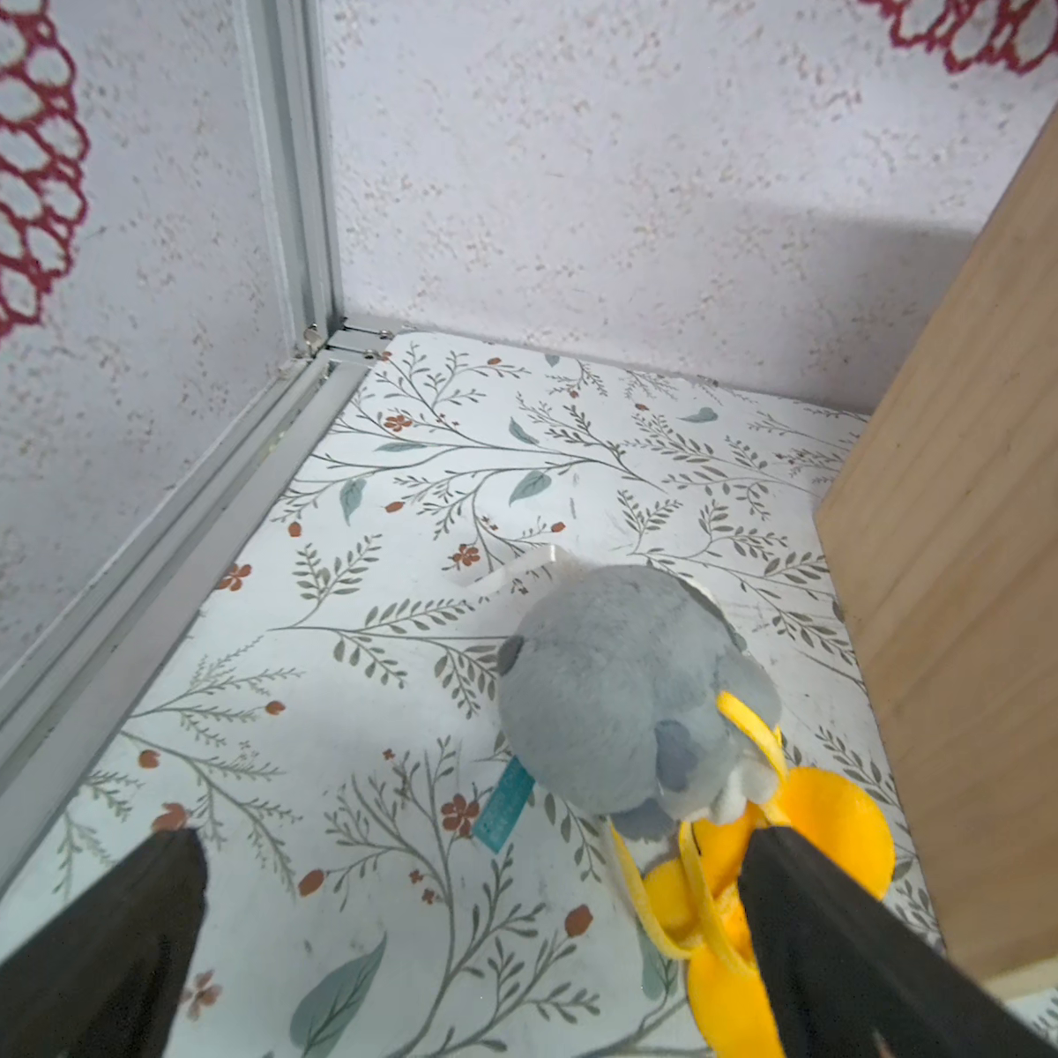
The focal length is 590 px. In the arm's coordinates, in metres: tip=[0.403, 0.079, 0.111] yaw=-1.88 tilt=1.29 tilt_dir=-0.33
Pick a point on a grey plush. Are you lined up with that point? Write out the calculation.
Grey plush: pixel (617, 686)
Where the gripper would land if lowered straight down: (468, 1003)
Offset right in the image ≈ 0.041 m
Offset up in the image ≈ 0.062 m
Image right, in the arm's axes = (cos(yaw), sin(yaw)) = (cos(-1.88), sin(-1.88)) = (-0.304, -0.953)
Image up, in the arm's axes = (-sin(yaw), cos(yaw)) = (0.953, -0.304)
Move = offset right × image right + offset up × image up = 0.041 × (-0.304, -0.953) + 0.062 × (0.953, -0.304) = (0.047, -0.058) m
New position = tip + move = (0.403, 0.079) + (0.047, -0.058) = (0.450, 0.021) m
Length of the move = √(0.047² + (-0.058)²) = 0.075 m
Lined up (within 0.02 m)? 0.075 ≥ 0.02, so no
